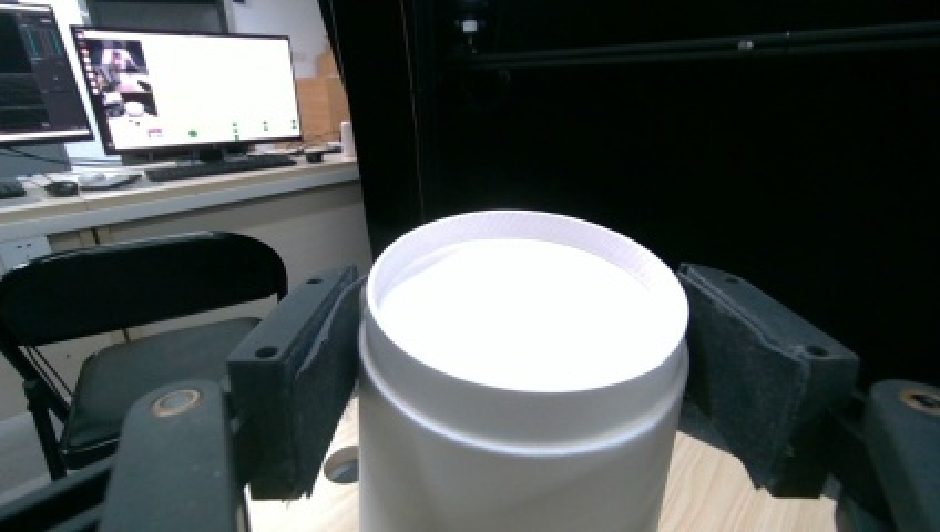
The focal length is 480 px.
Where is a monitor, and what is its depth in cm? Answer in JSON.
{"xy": [191, 91], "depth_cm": 154.3}
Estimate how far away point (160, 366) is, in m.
1.053
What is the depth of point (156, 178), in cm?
143.1
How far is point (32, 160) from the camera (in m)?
1.430
